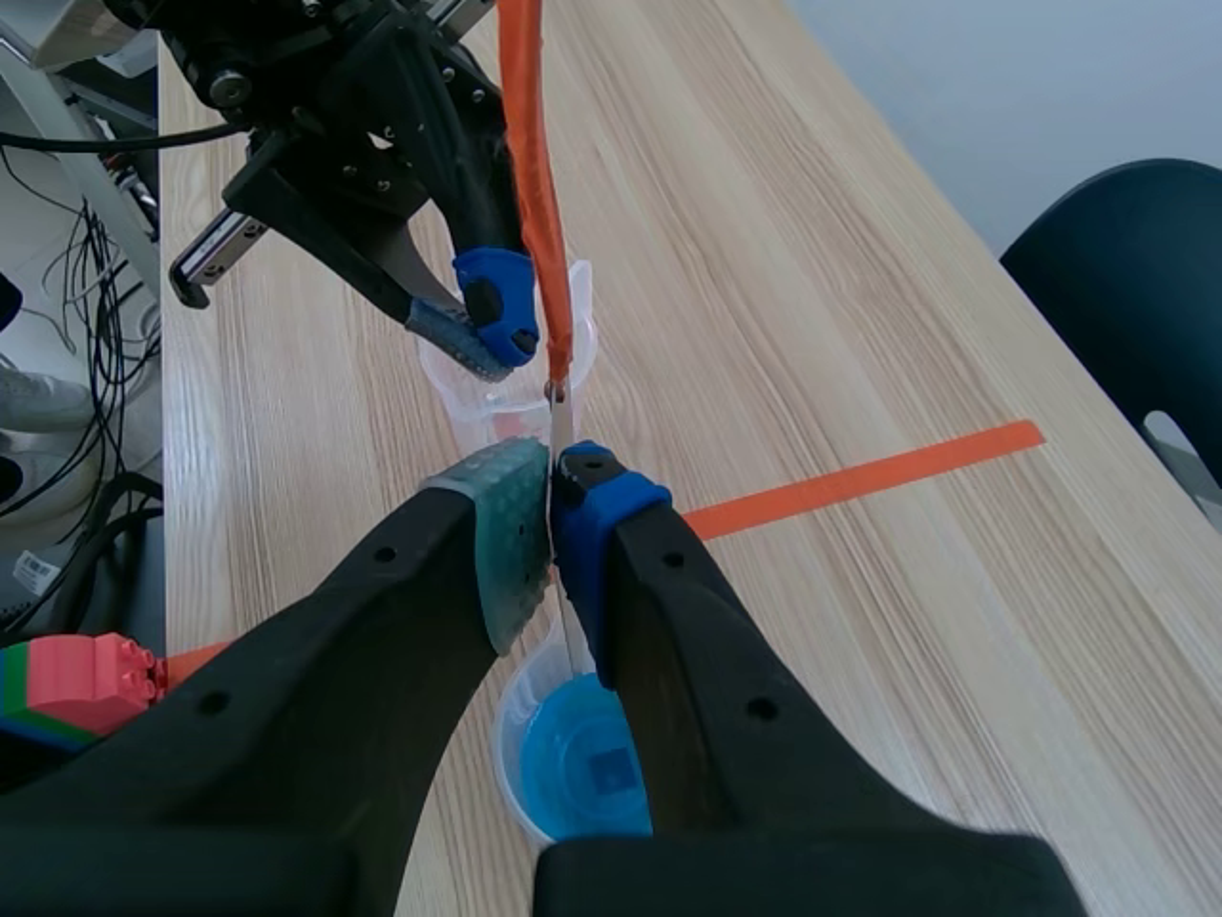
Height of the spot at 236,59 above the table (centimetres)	28.4
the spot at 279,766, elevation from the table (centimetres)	32.9
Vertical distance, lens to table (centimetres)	39.9
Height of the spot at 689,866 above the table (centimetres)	34.9
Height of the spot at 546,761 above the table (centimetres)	3.4
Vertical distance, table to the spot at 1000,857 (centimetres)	34.8
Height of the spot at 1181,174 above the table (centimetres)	6.2
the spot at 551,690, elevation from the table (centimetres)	5.5
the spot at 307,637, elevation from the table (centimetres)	32.6
